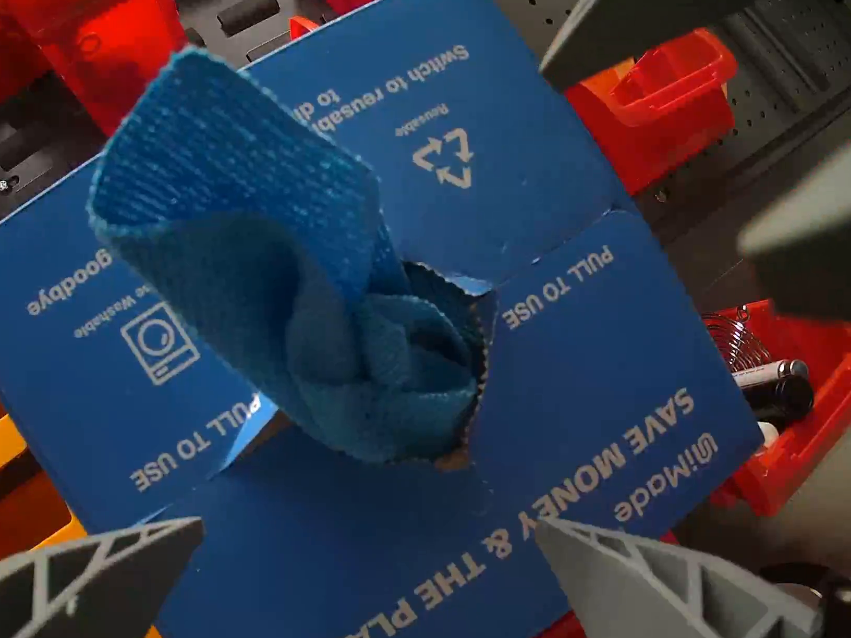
[request] What width must the gripper clear to close on the shop towel at (271,275)?
[reply] 4.4 cm
[request] Depth reading at the shop towel at (271,275)?
[reply] 9.1 cm
